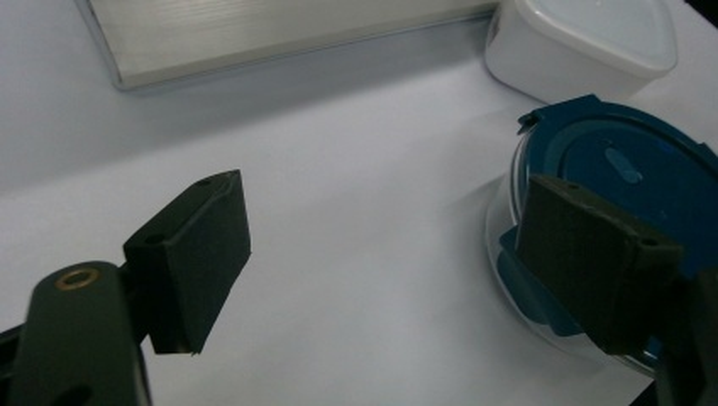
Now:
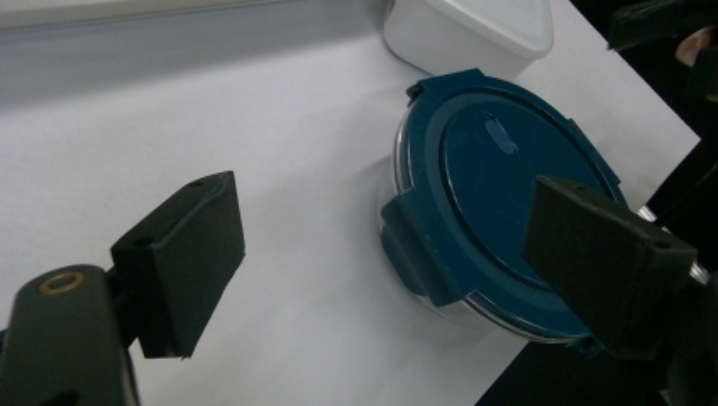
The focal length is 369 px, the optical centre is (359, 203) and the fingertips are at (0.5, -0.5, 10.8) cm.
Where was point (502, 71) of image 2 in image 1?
[614, 93]
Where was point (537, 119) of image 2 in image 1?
[664, 145]
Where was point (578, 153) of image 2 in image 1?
[714, 181]
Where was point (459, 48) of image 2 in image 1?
[568, 71]
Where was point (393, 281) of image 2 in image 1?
[503, 306]
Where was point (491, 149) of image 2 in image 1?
[613, 178]
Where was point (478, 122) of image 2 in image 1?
[597, 150]
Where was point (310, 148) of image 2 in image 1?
[418, 173]
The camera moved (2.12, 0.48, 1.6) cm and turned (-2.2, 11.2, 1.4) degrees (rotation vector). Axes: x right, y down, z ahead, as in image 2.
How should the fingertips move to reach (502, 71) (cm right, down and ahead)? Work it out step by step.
Match in image 1: (614, 93)
Lens distortion: small, but there's too little parallax to triangulate reliably
Estimated depth: about 28.4 cm
Right of the camera = (x - centre x) * depth / focal length = (502 - 359) * 28.4 / 369 = 11.0 cm
Down from the camera = (y - centre y) * depth / focal length = (71 - 203) * 28.4 / 369 = -10.2 cm
Offset = (right, down, depth) - fingertips = (11.0, -10.2, 28.4) - (0.5, -0.5, 10.8) = (10.5, -9.7, 17.6) cm
Between the fingers? no
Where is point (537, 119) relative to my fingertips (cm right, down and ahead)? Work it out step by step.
Match in image 1: (664, 145)
Lens distortion: small
Corrected for the turn = (664, 145) rotated by (2.2, -11.2, -1.4) degrees = (558, 133)
Parallax in x = 558 - 537 = 21 px
Pixels from centre = 558 - 359 = 199 px
Depth = (focal length * move right - pixels from centre * move ahead) / parallax = (369 * 2.12 - 199 * 1.6) / 21 = (782.28 - 318.4) / 21 = 463.88 / 21 = 22.1 cm
Right of the camera: about 10.8 cm
Down from the camera: about -5.1 cm
Offset = (right, down, depth) - fingertips = (10.8, -5.1, 22.1) - (0.5, -0.5, 10.8) = (10.3, -4.6, 11.3) cm
Between the fingers? no
